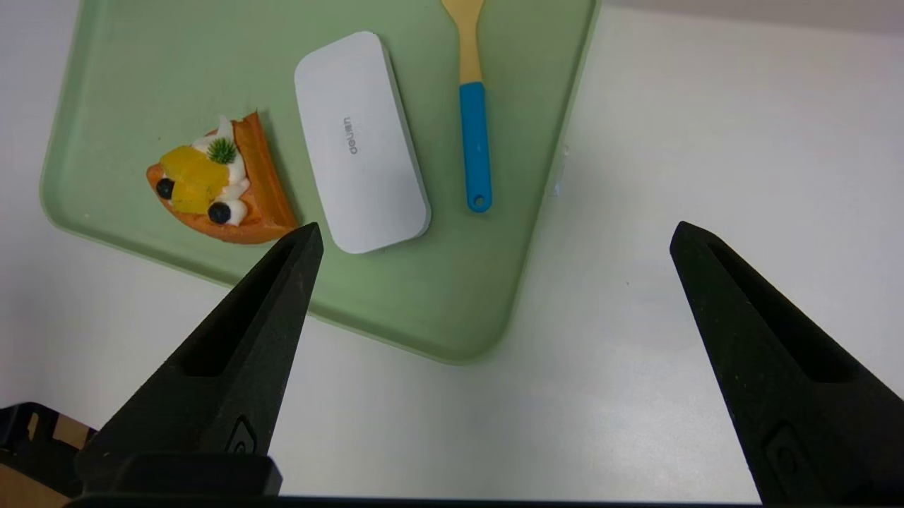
> Which word wrongly describes where the waffle wedge near column 215, row 185 is relative to the blue-handled wooden spoon near column 473, row 113, right or left?
a: right
b: left
a
> Would the waffle wedge near column 215, row 185 sit on the right once the photo is rotated through 180 degrees?
a: yes
b: no
a
